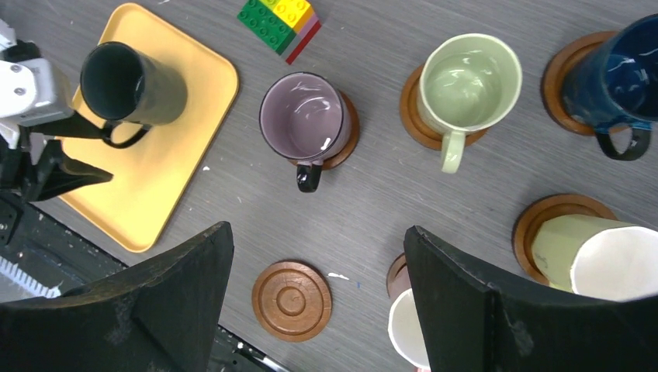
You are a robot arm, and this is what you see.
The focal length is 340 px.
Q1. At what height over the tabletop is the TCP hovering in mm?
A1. 281 mm.

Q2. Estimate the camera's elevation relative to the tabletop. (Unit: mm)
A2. 426 mm.

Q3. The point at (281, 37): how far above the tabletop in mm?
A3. 57 mm.

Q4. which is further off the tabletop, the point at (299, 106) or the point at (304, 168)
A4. The point at (304, 168).

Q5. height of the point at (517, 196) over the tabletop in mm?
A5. 0 mm.

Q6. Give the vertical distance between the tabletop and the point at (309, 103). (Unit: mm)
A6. 16 mm.

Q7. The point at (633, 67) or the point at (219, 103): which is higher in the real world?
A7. The point at (633, 67).

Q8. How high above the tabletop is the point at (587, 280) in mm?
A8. 111 mm.

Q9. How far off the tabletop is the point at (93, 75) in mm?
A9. 85 mm.

